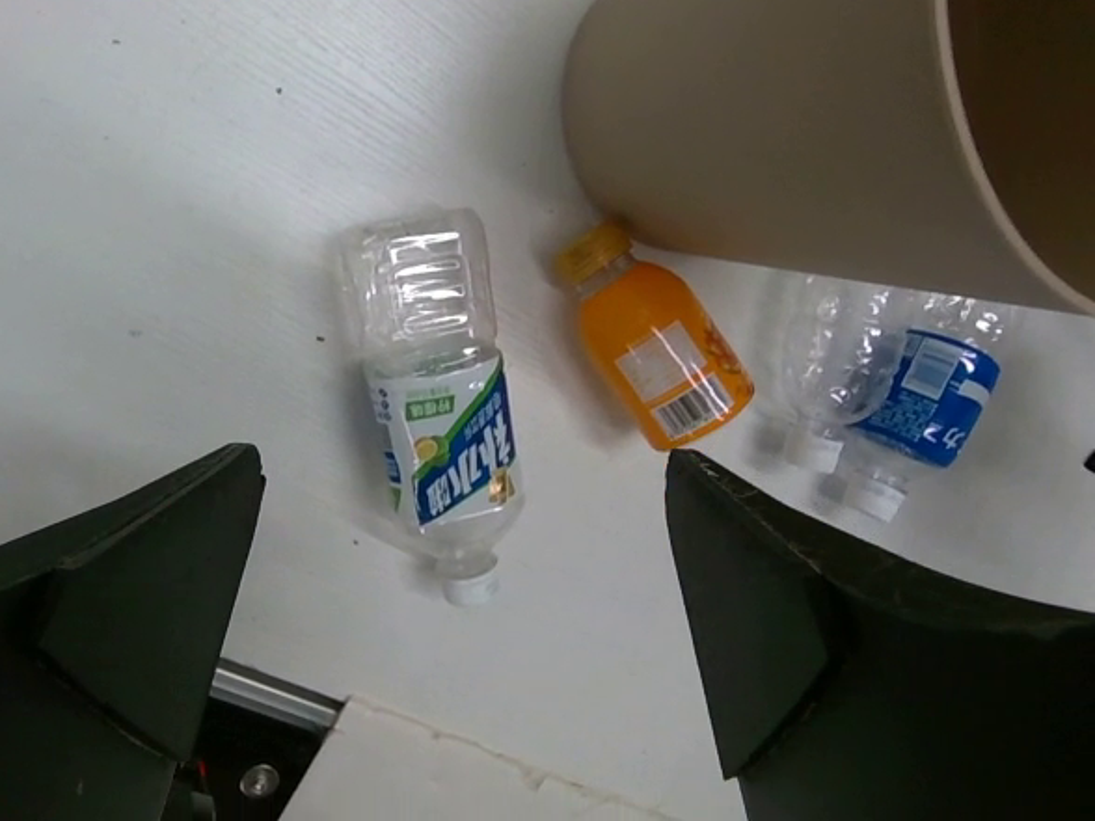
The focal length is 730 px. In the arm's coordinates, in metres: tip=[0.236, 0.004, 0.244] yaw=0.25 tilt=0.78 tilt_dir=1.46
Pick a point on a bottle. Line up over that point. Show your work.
Bottle: at (654, 345)
Where the gripper would land: (327, 339)
Gap right in the image ~ 0.149 m
Gap up in the image ~ -0.001 m
Image right, in the arm's axes = (cos(yaw), sin(yaw)) = (cos(0.25), sin(0.25)) = (0.969, 0.247)
Image up, in the arm's axes = (-sin(yaw), cos(yaw)) = (-0.247, 0.969)
Move = gap right * image right + gap up * image up = 0.149 * (0.969, 0.247) + (-0.001) * (-0.247, 0.969) = (0.145, 0.036) m
New position = tip + move = (0.236, 0.004) + (0.145, 0.036) = (0.381, 0.040) m
Length of the move = sqrt(0.145**2 + 0.036**2) = 0.149 m
Lined up before moving (within 0.02 m)? 0.149 >= 0.02, so no
